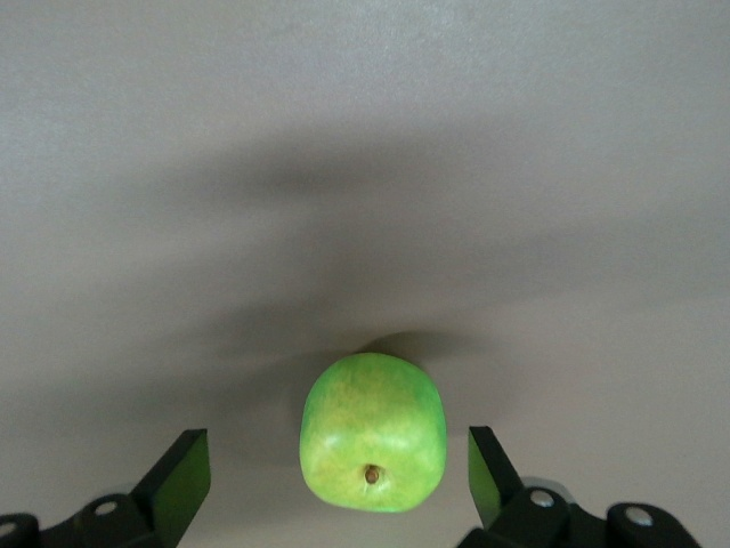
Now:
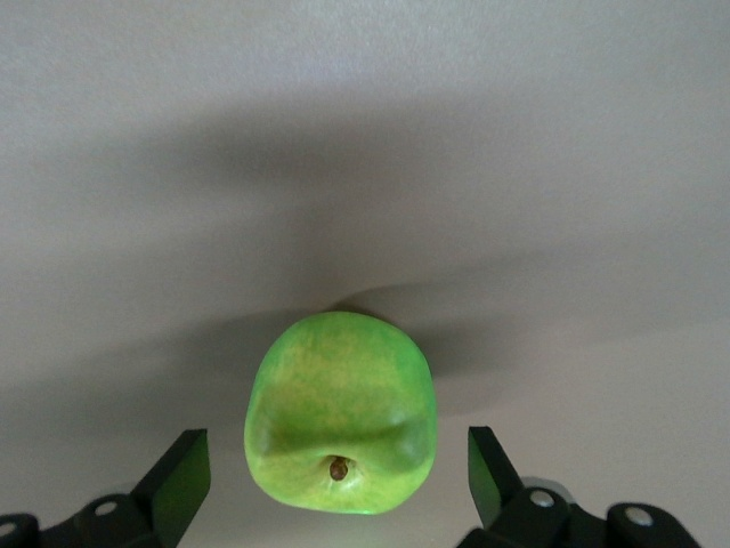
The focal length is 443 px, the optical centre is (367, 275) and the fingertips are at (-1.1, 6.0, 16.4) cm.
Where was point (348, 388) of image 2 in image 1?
[378, 413]
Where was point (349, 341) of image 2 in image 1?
[378, 378]
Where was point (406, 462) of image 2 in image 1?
[423, 469]
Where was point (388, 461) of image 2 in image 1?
[409, 468]
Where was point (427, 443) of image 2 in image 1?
[438, 454]
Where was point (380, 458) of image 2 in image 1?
[403, 466]
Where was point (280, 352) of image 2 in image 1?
[326, 385]
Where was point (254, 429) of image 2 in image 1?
[309, 444]
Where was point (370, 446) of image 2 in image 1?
[395, 457]
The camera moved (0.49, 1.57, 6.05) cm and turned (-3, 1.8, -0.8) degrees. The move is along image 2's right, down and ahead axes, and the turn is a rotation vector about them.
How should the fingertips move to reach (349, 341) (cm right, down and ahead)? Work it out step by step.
Same point in image 1: (378, 378)
Lens distortion: small
Without the rotation = (378, 378) rotated by (3, -1.8, 0.8) degrees = (363, 354)
Disparity in x = 363 - 349 = 14 px
Pixels from centre = 363 - 367 = -4 px
Depth = (focal length * move right - pixels from centre * move ahead) / disparity = (443 * 0.49 - (-4) * 6.05) / 14 = (217.07 - (-24.2)) / 14 = 241.27 / 14 = 17.2 cm
Right of the camera = (x - centre x) * depth / focal length = (349 - 367) * 17.2 / 443 = -0.7 cm
Down from the camera = (y - centre y) * depth / focal length = (341 - 275) * 17.2 / 443 = 2.6 cm
Offset = (right, down, depth) - fingertips = (-0.7, 2.6, 17.2) - (-1.1, 6.0, 16.4) = (0.4, -3.4, 0.8) cm
If I closed now, would that point be between the fingertips? no
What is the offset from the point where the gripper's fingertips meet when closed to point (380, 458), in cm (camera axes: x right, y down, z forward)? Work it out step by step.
Same point in image 1: (403, 466)
Lens distortion: small
Without the rotation = (403, 466) rotated by (3, -1.8, 0.8) degrees = (386, 439)
Disparity in y = 439 - 458 = -19 px
Pixels from centre = 439 - 275 = 164 px
Depth = (focal length * move down - pixels from centre * move ahead) / disparity = (443 * 1.57 - 164 * 6.05) / (-19) = (695.51 - 992.2) / (-19) = -296.69 / (-19) = 15.6 cm
Right of the camera = (x - centre x) * depth / focal length = (380 - 367) * 15.6 / 443 = 0.5 cm
Down from the camera = (y - centre y) * depth / focal length = (458 - 275) * 15.6 / 443 = 6.4 cm
Offset = (right, down, depth) - fingertips = (0.5, 6.4, 15.6) - (-1.1, 6.0, 16.4) = (1.6, 0.4, -0.8) cm
If I closed now, would that point be between the fingertips? yes
